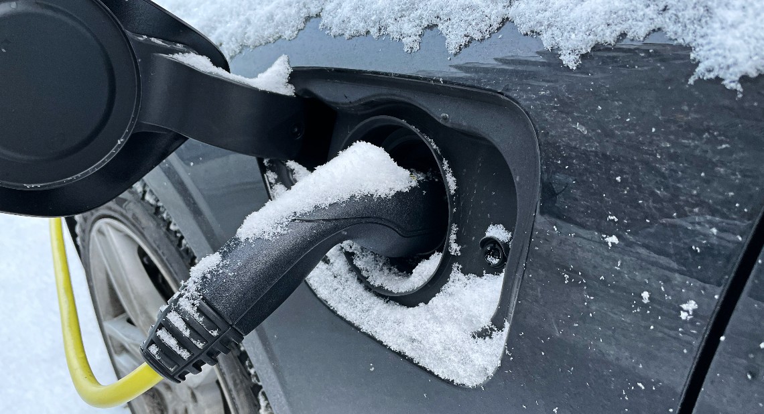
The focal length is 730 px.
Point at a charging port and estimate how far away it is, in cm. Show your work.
Position in the image: (415, 161)
Edges: (399, 295), (402, 120)
Size in the image = √((402 − 399)² + (295 − 120)²) = 175 px
Actual size ≈ 10.0 cm
Distance = focal length × actual size / size in the image = 730 × 10.0 / 175 = 41.7 cm
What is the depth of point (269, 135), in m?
0.417
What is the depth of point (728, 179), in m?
0.269
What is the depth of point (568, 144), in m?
0.302
